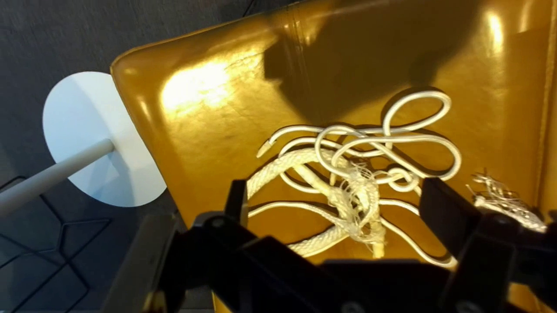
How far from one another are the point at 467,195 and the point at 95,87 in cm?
129.9

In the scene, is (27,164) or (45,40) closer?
(45,40)

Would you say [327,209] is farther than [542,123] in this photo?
Yes

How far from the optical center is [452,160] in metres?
0.345

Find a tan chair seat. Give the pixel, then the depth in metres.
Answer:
(209, 165), 0.410 metres

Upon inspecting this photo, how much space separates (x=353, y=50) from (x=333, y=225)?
0.217 metres

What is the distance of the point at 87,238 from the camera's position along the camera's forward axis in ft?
5.120

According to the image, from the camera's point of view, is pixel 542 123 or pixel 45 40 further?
pixel 45 40

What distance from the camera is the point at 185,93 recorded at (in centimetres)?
37.9

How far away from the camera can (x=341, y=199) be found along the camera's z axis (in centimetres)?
38.1

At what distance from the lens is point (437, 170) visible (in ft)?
1.157

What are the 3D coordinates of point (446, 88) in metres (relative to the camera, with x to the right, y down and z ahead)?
(0.168, -0.069, 0.318)

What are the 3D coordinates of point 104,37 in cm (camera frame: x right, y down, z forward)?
(-63.4, -43.9, 117.1)

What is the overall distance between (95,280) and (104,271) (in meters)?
0.102

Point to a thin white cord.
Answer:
(409,138)

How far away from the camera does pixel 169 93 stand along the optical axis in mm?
382

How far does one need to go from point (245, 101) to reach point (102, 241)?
1.513 meters

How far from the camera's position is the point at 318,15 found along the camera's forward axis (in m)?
0.319

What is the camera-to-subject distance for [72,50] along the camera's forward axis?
121.1 centimetres
